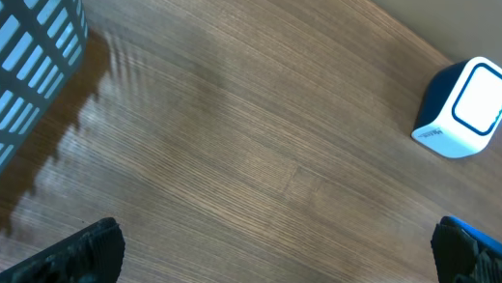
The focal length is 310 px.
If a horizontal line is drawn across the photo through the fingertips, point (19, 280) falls below it.
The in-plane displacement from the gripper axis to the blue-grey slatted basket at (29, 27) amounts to 16.3cm left and 4.0cm up.
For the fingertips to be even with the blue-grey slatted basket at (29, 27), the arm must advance 13.7cm.
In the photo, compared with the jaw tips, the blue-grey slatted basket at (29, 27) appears higher.
